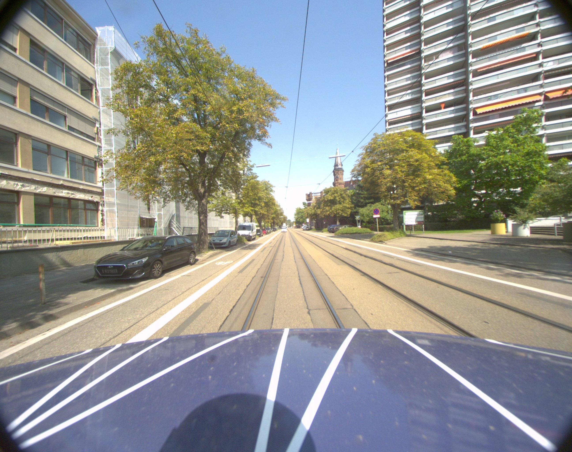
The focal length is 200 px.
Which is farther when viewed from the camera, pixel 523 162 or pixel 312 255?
pixel 523 162

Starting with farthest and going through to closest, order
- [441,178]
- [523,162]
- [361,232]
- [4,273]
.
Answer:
[361,232] → [523,162] → [441,178] → [4,273]

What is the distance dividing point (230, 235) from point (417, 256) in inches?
541

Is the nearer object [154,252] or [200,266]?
[154,252]

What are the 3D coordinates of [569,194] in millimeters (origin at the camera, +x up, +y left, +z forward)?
(1636, -13613, 9671)

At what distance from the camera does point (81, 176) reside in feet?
66.7

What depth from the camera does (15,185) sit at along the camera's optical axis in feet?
45.5

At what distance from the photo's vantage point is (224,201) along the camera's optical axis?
21420 mm

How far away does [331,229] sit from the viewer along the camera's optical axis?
3880cm

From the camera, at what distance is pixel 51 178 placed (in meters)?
16.0

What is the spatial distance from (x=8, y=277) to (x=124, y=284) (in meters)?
4.53

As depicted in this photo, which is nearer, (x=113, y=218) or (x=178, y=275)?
(x=178, y=275)

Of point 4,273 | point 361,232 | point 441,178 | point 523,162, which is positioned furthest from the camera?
point 361,232

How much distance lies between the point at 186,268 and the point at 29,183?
52.3 feet

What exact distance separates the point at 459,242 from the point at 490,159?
44.6 feet

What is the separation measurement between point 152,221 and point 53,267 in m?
22.1

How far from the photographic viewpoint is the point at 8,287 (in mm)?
6272

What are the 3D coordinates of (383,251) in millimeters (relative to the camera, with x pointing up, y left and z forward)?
(-1389, -5700, 11838)

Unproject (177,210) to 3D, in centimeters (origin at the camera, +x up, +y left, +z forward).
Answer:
(279, 1711, 3146)

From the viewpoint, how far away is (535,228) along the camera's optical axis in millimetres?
18196

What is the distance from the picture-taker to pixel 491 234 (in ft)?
59.2

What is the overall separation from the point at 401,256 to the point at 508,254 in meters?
4.62

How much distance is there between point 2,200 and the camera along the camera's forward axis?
1579 cm
